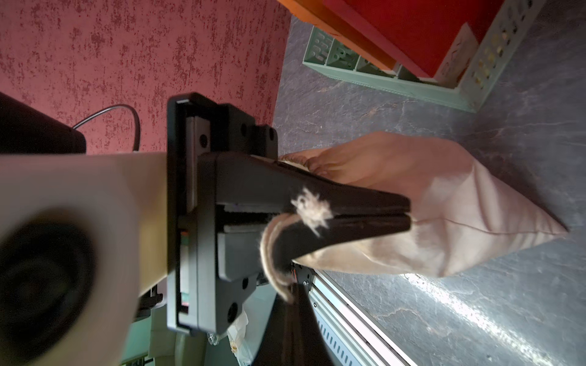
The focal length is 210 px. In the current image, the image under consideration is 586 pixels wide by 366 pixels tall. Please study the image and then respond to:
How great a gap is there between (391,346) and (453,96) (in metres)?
0.39

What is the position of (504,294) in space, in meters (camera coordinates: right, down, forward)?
(0.270, 0.135, 0.257)

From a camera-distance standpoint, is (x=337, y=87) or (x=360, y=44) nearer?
(x=360, y=44)

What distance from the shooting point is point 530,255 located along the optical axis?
24.2 centimetres

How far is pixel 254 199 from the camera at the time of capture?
81 mm

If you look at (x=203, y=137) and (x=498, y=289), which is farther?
(x=498, y=289)

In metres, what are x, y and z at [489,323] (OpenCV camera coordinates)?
(0.260, 0.175, 0.266)

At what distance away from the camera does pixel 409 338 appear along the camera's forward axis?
1.115ft

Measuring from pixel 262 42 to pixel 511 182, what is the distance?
2.373ft

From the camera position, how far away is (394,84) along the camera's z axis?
307 millimetres

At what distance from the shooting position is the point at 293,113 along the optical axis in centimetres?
63.1

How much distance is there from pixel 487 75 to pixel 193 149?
35.6 cm

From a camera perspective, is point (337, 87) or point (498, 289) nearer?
point (498, 289)

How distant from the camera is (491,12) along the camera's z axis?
23.5 centimetres

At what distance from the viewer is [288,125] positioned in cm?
65.1

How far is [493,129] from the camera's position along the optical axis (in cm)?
27.3

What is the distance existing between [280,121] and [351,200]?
0.64 m

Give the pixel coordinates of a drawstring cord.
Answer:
(312,210)
